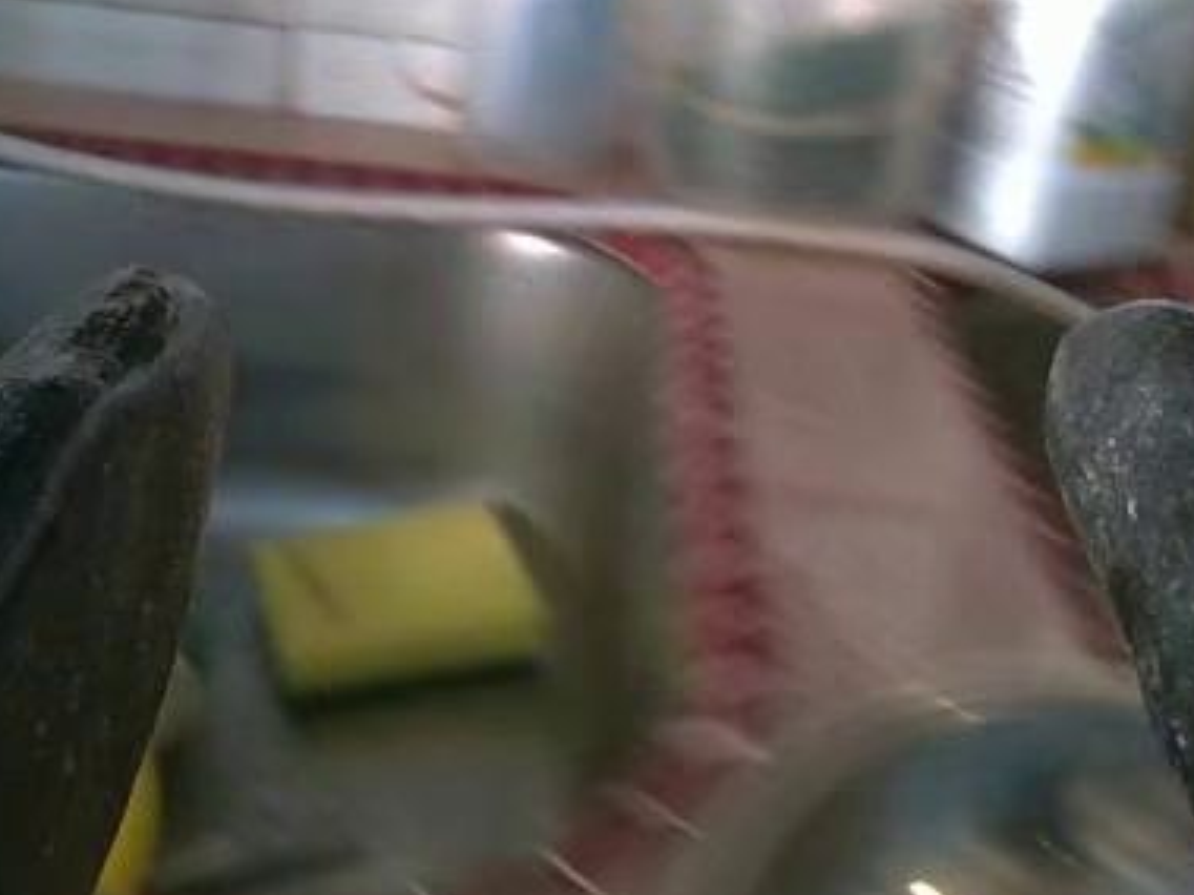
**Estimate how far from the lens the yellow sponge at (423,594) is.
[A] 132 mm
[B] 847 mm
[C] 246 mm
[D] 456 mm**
[D] 456 mm

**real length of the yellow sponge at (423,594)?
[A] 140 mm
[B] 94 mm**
[B] 94 mm

